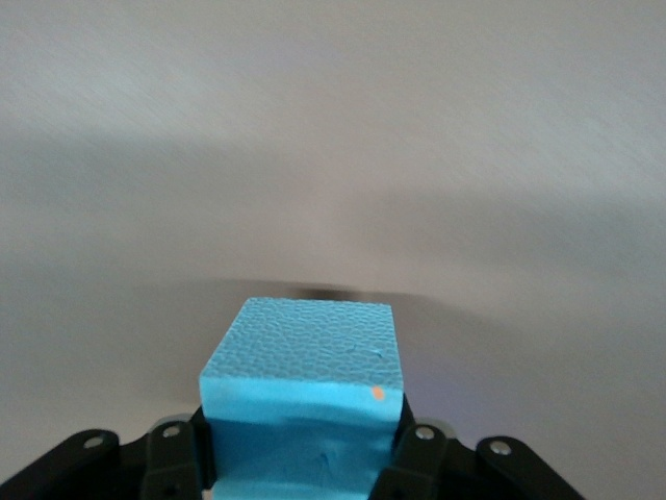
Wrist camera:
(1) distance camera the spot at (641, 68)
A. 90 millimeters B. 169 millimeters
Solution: B
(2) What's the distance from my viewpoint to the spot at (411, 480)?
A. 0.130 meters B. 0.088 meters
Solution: B
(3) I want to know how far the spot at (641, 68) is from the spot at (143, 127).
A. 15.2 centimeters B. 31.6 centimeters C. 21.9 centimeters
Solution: C
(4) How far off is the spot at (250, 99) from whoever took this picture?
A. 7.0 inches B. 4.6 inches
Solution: A
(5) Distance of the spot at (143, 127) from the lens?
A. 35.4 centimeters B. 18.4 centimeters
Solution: B
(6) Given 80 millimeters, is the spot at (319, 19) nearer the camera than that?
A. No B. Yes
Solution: A
